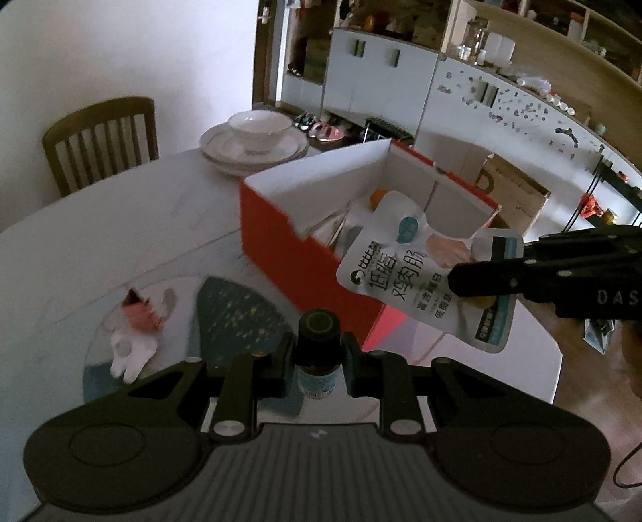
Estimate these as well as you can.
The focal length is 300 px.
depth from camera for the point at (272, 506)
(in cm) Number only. 3.7
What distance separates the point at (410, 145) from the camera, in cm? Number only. 197.1
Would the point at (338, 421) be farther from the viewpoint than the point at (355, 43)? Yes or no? No.
